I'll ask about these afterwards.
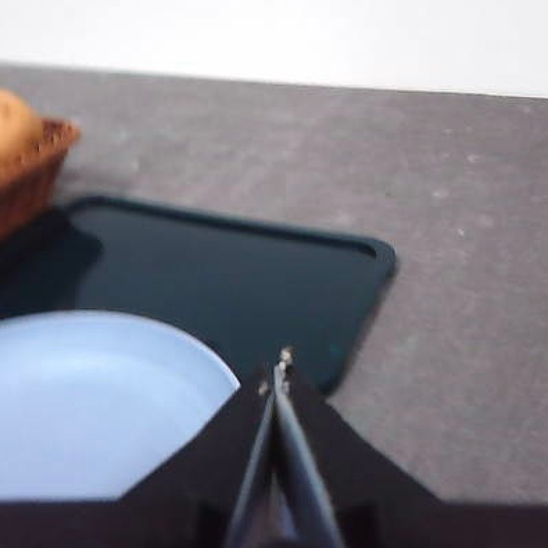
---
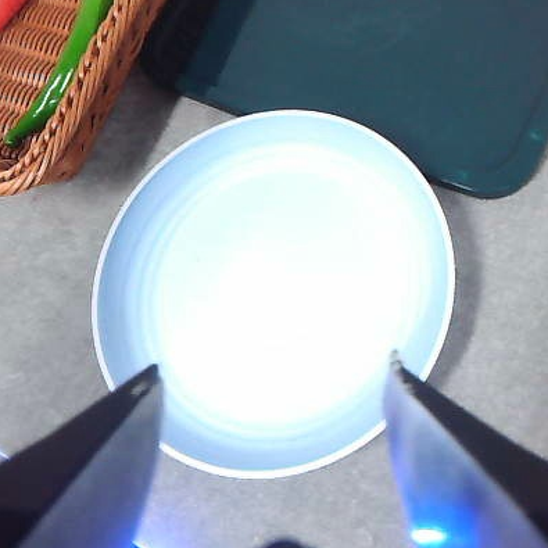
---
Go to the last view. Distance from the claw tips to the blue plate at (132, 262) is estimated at 0.259 m.
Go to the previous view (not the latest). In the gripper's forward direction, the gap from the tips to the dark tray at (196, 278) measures 0.250 m.
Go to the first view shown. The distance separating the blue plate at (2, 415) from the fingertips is 0.225 m.
